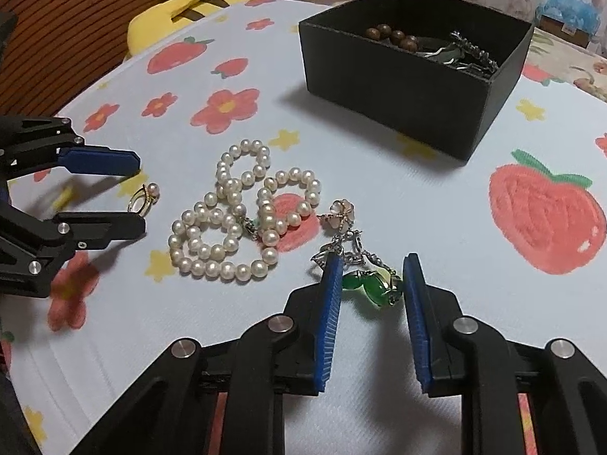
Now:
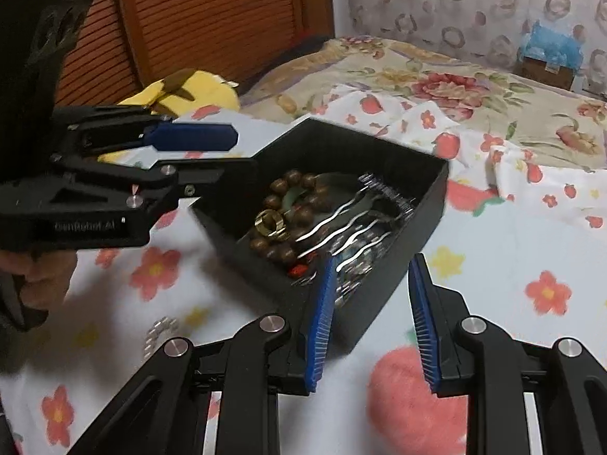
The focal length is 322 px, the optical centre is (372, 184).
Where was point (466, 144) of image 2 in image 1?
hidden
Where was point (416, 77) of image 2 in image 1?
hidden
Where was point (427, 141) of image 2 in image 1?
hidden
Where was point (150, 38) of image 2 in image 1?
out of view
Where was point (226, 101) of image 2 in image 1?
hidden
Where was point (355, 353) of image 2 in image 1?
[469, 165]
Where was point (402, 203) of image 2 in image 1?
[489, 58]
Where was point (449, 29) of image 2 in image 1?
out of view
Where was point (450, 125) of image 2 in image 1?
hidden
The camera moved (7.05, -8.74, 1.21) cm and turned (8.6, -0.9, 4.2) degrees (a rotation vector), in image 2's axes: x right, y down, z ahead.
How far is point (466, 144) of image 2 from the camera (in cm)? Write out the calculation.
Match in image 1: hidden, so can't triangulate
Depth ≈ 75.0 cm
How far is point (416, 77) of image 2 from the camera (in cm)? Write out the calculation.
Match in image 1: hidden, so can't triangulate
Depth ≈ 115.1 cm
